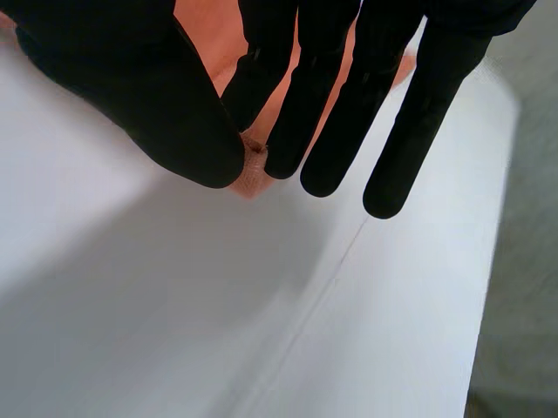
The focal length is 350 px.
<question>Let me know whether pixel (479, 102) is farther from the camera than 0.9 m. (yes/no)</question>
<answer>no</answer>
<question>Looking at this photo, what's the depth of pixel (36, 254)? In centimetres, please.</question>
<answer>Pixel (36, 254) lies at roughly 17.0 cm from the camera.</answer>
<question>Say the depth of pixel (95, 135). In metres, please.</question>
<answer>The distance from the camera to pixel (95, 135) is 0.201 m.</answer>
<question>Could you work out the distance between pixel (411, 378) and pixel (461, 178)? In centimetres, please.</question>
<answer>The vector from pixel (411, 378) to pixel (461, 178) has a length of 22.7 cm.</answer>
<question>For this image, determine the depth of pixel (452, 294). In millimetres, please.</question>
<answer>Along the camera's viewing axis, pixel (452, 294) is 311 mm out.</answer>
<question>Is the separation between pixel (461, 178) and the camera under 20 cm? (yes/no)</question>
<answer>no</answer>
